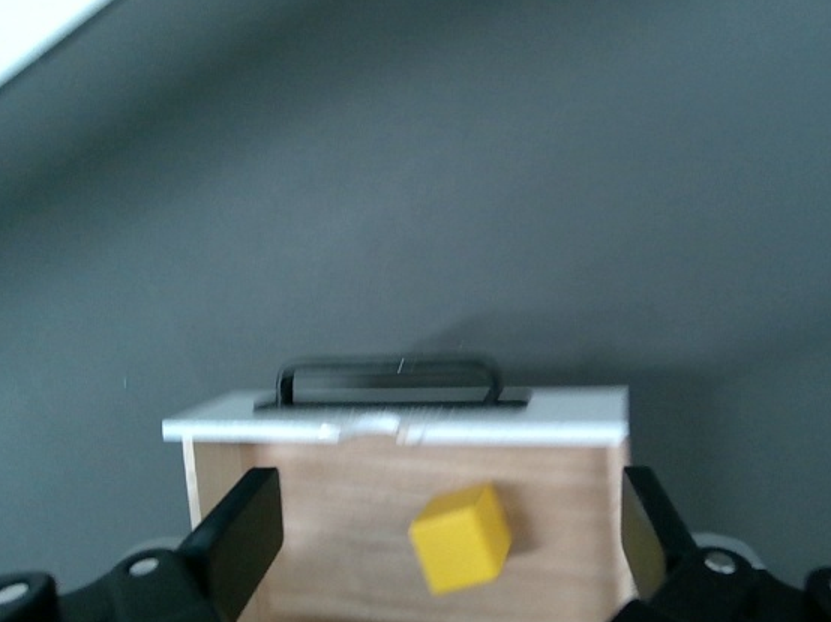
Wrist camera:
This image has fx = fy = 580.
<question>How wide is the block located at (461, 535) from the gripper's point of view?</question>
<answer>Around 0.068 meters across.</answer>
